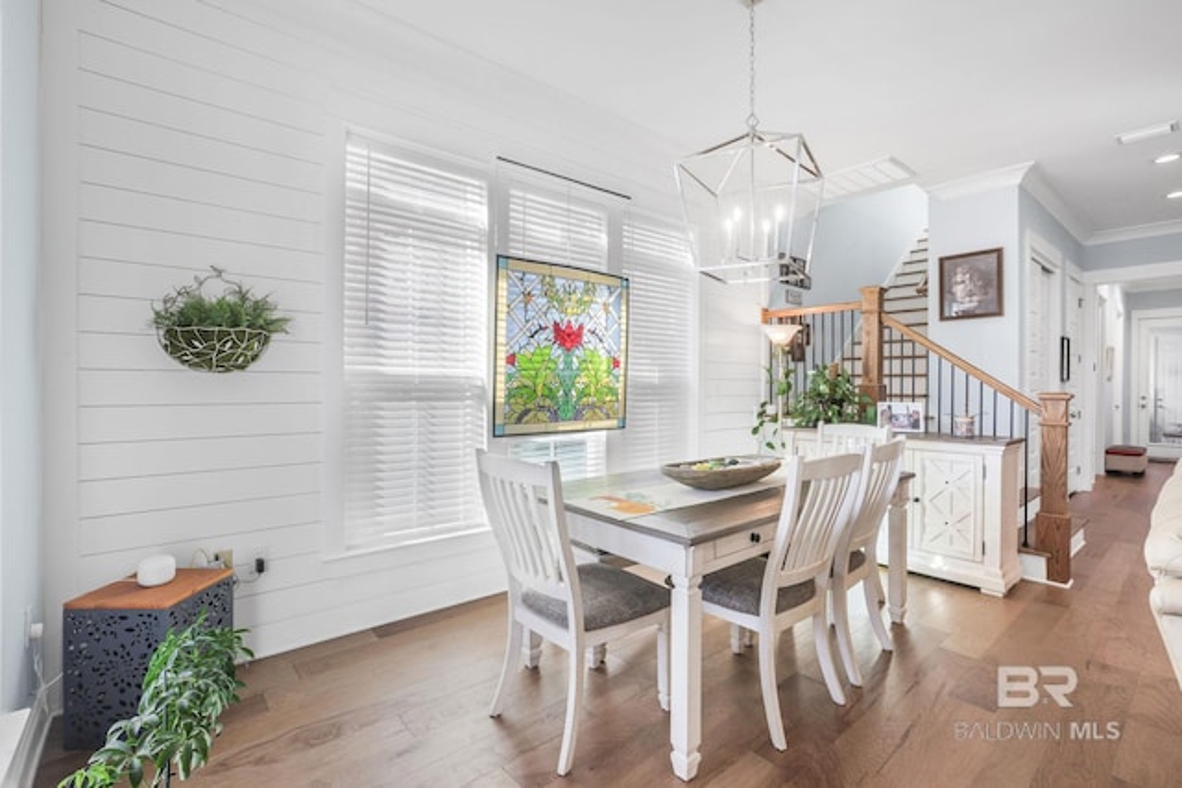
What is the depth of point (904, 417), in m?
3.801
